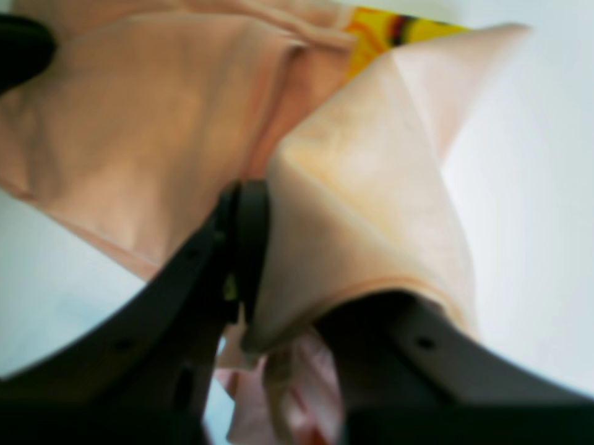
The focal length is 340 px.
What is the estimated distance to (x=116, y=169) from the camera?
0.667 ft

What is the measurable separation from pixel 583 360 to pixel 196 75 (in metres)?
0.27

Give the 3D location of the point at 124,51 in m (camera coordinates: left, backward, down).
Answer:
(0.110, -0.208, -0.109)

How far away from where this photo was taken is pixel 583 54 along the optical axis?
0.18m

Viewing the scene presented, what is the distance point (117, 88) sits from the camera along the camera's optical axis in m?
0.21

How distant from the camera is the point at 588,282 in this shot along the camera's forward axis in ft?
0.59

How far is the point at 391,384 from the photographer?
6.2 centimetres

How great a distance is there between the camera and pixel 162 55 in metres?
0.21

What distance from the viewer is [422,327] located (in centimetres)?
6.6

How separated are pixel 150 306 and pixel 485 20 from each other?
22.0 centimetres

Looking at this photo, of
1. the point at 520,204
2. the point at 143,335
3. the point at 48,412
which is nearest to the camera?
the point at 48,412

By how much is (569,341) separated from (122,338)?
216 mm

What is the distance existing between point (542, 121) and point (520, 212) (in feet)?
0.16

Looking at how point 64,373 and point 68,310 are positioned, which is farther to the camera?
point 68,310

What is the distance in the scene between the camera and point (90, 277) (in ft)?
0.71

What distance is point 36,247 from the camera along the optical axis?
219 mm

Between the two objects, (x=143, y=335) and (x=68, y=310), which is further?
(x=68, y=310)

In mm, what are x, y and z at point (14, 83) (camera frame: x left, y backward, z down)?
(179, -202, -88)

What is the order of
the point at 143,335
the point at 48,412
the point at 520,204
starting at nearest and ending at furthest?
1. the point at 48,412
2. the point at 143,335
3. the point at 520,204

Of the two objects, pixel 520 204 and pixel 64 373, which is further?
pixel 520 204

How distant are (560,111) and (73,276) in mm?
302

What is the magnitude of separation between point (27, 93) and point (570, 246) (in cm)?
33.0

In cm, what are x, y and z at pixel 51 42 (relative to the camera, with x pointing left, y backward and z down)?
(15.4, -20.1, -11.3)
